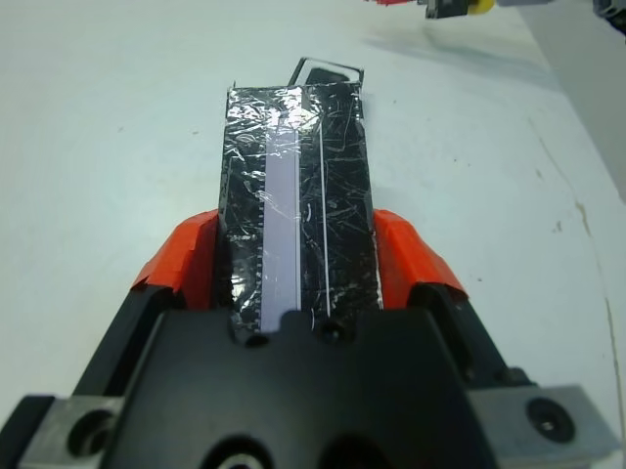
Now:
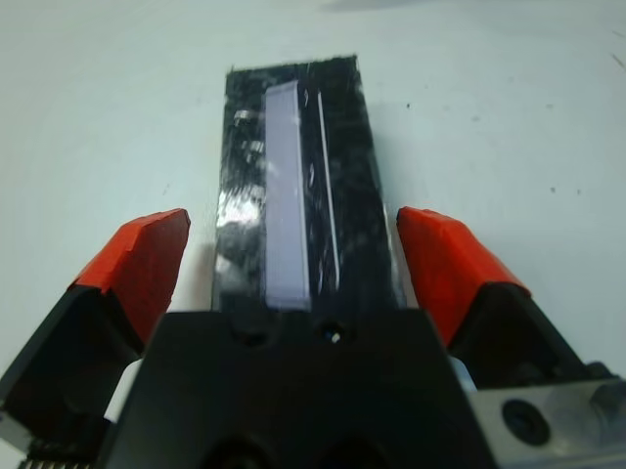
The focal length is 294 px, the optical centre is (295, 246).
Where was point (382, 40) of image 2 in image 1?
[389, 78]
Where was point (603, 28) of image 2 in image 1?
[529, 113]
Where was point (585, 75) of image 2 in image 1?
[499, 131]
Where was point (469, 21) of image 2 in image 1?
[445, 85]
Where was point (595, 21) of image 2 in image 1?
[526, 108]
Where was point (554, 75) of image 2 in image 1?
[480, 126]
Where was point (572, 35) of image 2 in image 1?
[505, 111]
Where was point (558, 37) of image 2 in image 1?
[495, 109]
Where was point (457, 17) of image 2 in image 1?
[439, 81]
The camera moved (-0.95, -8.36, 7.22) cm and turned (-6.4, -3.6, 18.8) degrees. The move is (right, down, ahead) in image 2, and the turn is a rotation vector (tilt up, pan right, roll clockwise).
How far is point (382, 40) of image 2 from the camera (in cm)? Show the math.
Match in image 1: (389, 78)
Lens distortion: small
With the camera's turn undone = (389, 78) rotated by (6.4, 3.6, -18.8) degrees = (347, 1)
Parallax in y = 1 - 40 = -39 px
Pixels from centre = 1 - 246 = -245 px
Depth = (focal length * move down - pixels from centre * move ahead) / parallax = (294 * (-8.36) - (-245) * 7.22) / (-39) = (-2457.84 - (-1768.9)) / (-39) = -688.94 / (-39) = 17.7 cm
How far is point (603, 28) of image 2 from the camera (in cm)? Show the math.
Match in image 1: (529, 113)
Lens distortion: too large to triangulate
Estimated depth ≈ 15.9 cm
